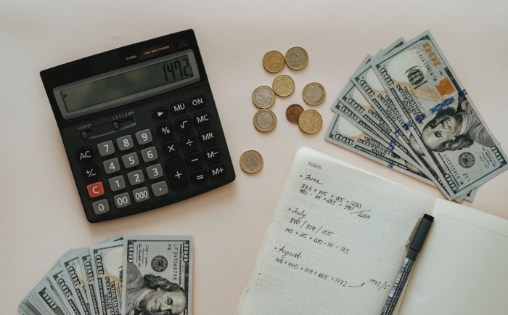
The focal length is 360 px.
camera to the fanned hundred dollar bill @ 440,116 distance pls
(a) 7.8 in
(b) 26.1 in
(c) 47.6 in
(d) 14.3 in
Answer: (d)
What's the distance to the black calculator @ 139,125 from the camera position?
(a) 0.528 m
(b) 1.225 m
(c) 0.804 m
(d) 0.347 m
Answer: (d)
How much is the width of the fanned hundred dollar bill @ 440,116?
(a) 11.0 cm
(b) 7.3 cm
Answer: (b)
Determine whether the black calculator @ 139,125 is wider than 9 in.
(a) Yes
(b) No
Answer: (b)
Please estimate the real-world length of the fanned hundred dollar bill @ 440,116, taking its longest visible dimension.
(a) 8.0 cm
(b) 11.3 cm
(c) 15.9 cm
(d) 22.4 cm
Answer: (c)
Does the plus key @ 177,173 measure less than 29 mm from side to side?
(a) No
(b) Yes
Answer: (b)
